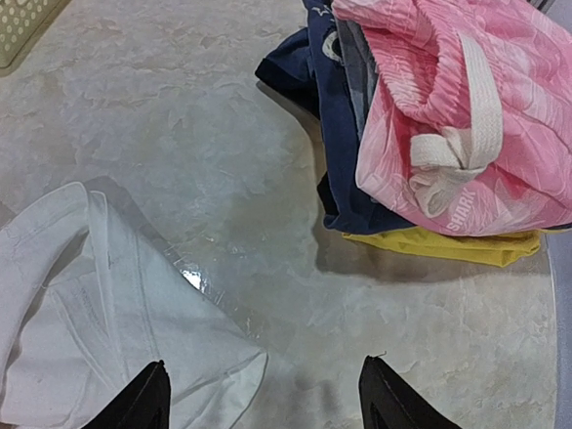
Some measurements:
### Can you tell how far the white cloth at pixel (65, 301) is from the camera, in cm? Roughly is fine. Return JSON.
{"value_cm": 19}

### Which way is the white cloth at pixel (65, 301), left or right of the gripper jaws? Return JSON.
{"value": "left"}

